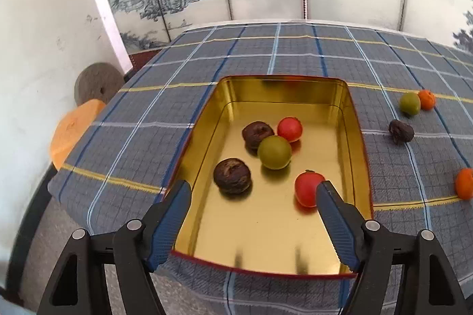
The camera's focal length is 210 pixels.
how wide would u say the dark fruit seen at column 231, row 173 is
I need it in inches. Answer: ~1.5 inches
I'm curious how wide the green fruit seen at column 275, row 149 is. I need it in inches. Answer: ~1.4 inches
